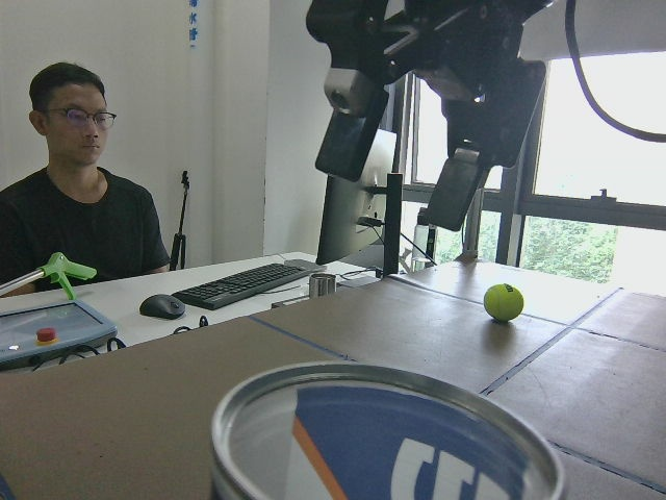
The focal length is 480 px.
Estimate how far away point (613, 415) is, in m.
0.545
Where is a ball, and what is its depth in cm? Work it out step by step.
Position in the image: (503, 299)
Opposite edges: (484, 302), (522, 302)
Span in the image = 522 - 484 = 38 px
Real span ~ 6.3 cm
Distance = focal length * real span / span in the image = 480 * 6.3 / 38 = 79.6 cm
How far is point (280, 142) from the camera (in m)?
2.420
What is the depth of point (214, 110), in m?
2.524
